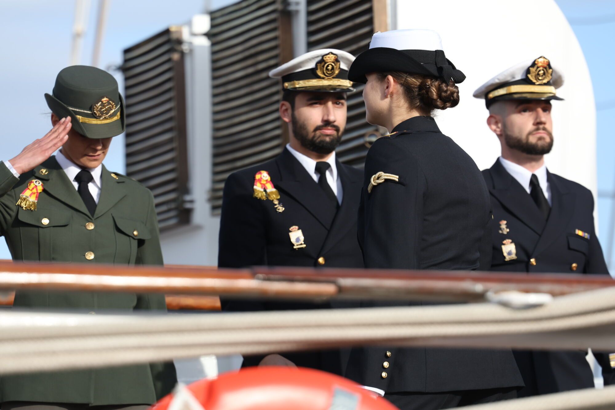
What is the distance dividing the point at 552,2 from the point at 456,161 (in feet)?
20.4

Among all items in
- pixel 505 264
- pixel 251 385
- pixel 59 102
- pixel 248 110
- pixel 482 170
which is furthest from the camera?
pixel 248 110

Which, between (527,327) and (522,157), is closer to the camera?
(527,327)

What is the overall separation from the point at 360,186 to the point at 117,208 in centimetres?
123

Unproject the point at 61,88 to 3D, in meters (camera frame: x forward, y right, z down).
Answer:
(6.82, -0.89, -0.42)

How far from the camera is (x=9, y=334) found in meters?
2.72

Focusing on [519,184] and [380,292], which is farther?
[519,184]

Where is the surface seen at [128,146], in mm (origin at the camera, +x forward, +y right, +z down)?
(17375, -1639, -536)

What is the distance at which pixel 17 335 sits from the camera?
8.90 feet

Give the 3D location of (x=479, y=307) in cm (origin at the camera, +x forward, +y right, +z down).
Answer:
(300, 27, 16)

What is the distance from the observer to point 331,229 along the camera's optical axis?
7.23 meters

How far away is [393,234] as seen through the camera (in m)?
4.97

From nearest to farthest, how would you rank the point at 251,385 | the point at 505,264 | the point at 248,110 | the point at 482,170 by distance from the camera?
the point at 251,385, the point at 505,264, the point at 482,170, the point at 248,110

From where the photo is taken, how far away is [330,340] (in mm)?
2951

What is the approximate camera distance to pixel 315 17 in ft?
41.3

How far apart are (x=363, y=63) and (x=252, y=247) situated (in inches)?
63.4

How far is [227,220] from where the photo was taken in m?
7.29

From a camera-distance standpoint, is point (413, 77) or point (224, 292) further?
point (413, 77)

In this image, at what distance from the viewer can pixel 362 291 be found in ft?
9.59

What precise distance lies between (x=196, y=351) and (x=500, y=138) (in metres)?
5.97

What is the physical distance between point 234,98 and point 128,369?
8.40 metres

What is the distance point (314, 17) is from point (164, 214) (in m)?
4.07

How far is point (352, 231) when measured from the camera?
7277mm
